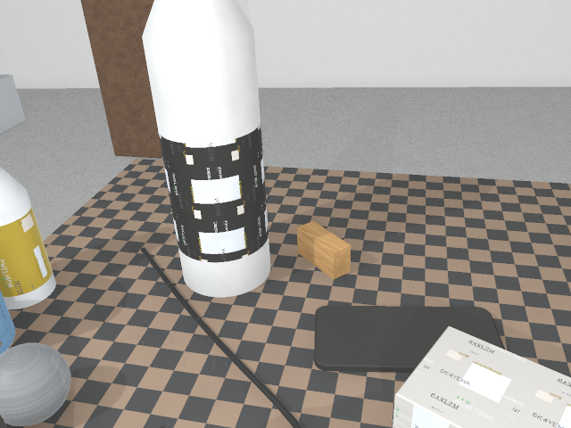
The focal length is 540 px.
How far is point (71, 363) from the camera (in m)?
0.437
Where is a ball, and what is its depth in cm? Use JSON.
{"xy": [32, 383], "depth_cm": 35.9}
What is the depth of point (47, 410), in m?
0.369
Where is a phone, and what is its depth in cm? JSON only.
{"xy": [391, 334], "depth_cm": 43.8}
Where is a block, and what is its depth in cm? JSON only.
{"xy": [324, 250], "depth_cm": 51.5}
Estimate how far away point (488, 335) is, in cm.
43.2
